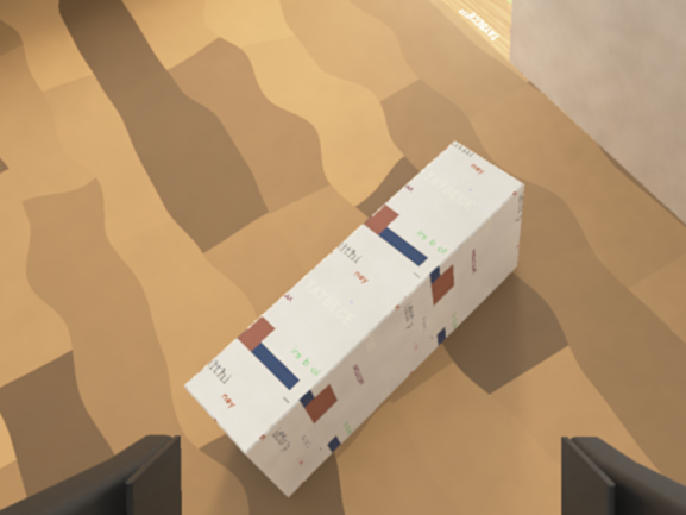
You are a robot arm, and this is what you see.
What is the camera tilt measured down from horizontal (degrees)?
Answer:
57
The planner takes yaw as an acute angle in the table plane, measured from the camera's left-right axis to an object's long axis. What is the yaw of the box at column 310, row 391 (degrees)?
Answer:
44
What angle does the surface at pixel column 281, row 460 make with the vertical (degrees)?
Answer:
0
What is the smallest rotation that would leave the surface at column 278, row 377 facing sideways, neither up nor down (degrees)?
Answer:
90
